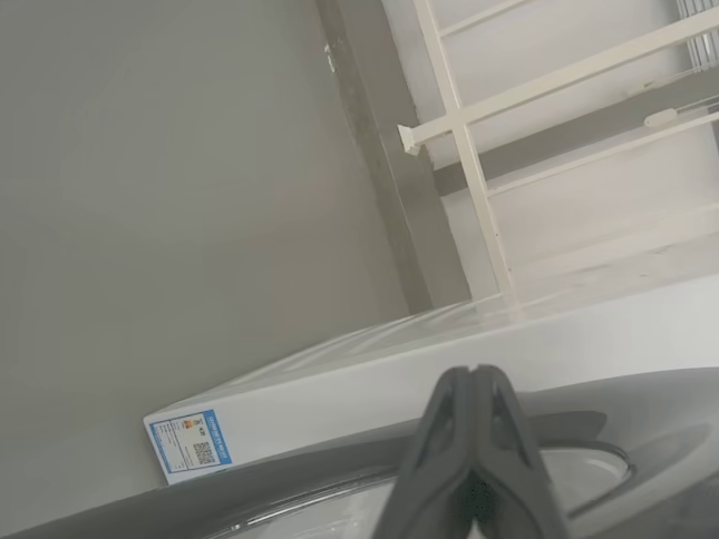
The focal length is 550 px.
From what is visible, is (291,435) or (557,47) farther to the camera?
(557,47)

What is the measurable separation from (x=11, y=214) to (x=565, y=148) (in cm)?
115.8

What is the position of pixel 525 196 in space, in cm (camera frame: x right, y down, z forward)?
(44.6, -19.7, 143.5)

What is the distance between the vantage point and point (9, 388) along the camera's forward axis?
2.112 feet

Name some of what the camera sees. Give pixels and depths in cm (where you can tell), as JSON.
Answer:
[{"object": "machine", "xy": [555, 329], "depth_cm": 44.8}, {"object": "white railing", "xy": [622, 61]}]

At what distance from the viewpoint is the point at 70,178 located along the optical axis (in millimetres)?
789

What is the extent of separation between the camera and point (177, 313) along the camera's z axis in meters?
0.847

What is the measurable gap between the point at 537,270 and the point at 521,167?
10.98 inches

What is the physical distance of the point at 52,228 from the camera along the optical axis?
2.449 ft

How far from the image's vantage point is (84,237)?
77.7cm

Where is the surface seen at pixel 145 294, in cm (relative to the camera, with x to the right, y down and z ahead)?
(-28.2, 3.9, 82.2)

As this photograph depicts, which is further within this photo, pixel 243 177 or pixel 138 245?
pixel 243 177

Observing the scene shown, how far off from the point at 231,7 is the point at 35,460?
0.919 meters

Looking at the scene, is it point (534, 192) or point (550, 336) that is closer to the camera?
point (550, 336)

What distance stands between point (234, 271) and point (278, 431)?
1.395ft

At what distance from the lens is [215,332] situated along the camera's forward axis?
892 mm

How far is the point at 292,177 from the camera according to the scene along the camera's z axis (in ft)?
3.917

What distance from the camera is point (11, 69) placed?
77.2cm
